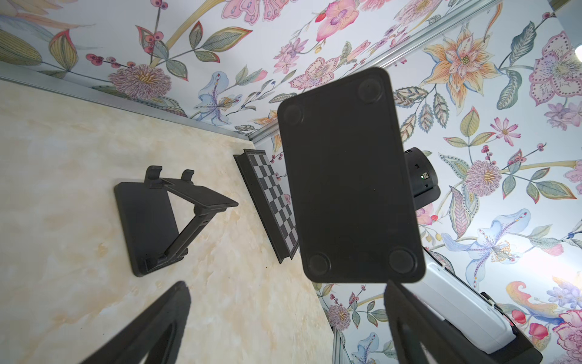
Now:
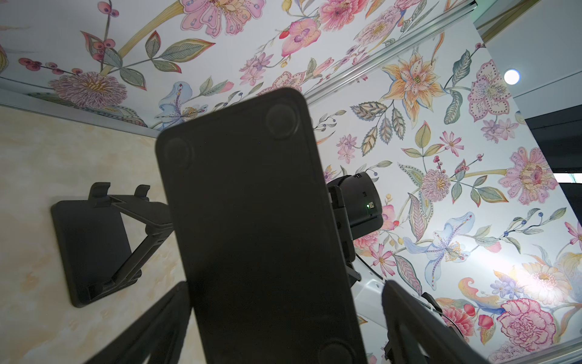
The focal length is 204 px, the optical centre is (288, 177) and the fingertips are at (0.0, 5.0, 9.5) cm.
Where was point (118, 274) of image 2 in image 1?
[169, 250]
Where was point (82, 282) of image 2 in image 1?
[140, 255]
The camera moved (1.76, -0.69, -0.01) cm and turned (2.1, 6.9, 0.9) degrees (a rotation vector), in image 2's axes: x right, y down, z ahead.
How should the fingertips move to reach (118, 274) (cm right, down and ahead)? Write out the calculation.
Match in image 1: (169, 250)
Lens distortion: small
Without the rotation = (169, 250) rotated by (-2.1, -6.9, -0.9) degrees = (133, 267)
Parallax in x = 133 - 118 = 15 px
Pixels from centre = 133 - 288 = -155 px
Depth = (focal length · move right - pixels from centre · move ahead) / parallax = (204 · 1.76 - (-155) · (-0.01)) / 15 = (359.04 - 1.55) / 15 = 357.49 / 15 = 23.8 cm
Right of the camera ≈ -19.8 cm
Down from the camera ≈ 10.6 cm
Offset = (right, down, depth) - fingertips = (-19.8, 10.6, 23.8) - (0.0, 5.0, 9.5) = (-19.8, 5.6, 14.3) cm
Between the fingers? no
